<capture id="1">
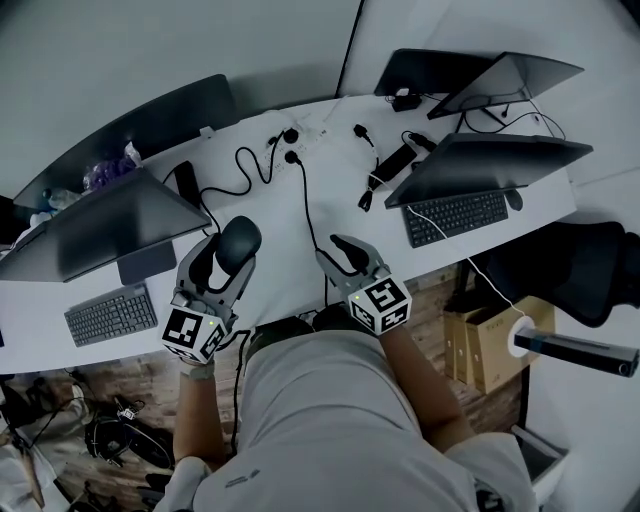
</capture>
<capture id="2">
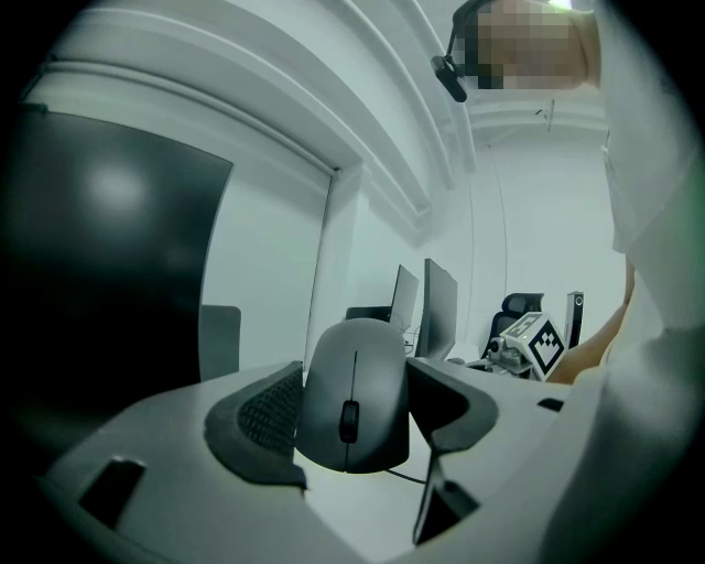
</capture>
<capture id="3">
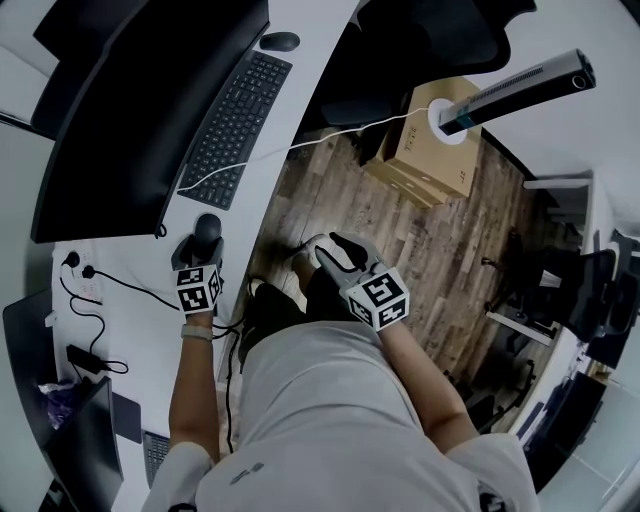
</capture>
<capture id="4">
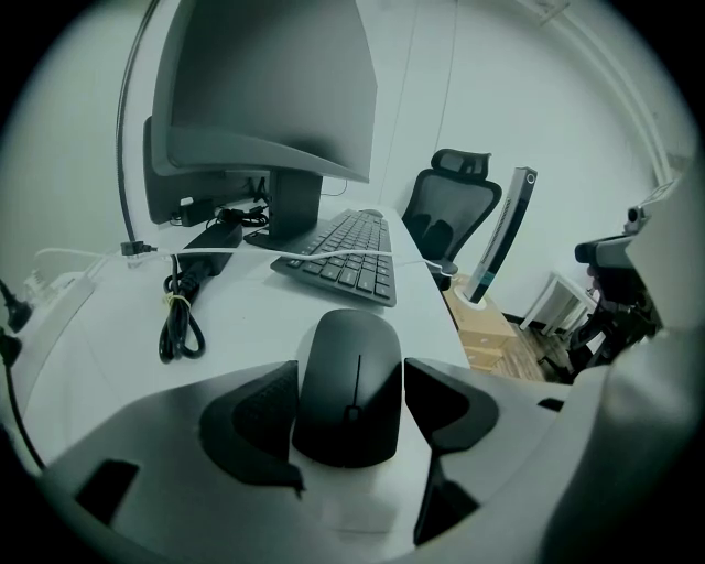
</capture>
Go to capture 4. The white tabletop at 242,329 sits 12.2 cm from the camera.
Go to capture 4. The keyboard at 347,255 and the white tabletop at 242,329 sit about 14.9 cm from each other.
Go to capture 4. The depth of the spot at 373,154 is 97.9 cm.
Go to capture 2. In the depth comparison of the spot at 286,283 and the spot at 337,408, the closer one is the spot at 337,408.
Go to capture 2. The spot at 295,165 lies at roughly 71.2 cm from the camera.
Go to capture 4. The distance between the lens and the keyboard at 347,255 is 21.8 cm.
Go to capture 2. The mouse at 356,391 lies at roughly 7.3 cm from the camera.
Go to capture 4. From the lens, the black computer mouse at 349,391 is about 9.6 cm away.
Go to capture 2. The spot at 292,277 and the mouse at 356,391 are 75.6 cm apart.
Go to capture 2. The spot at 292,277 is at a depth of 76.4 cm.
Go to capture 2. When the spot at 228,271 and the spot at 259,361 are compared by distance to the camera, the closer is the spot at 228,271.
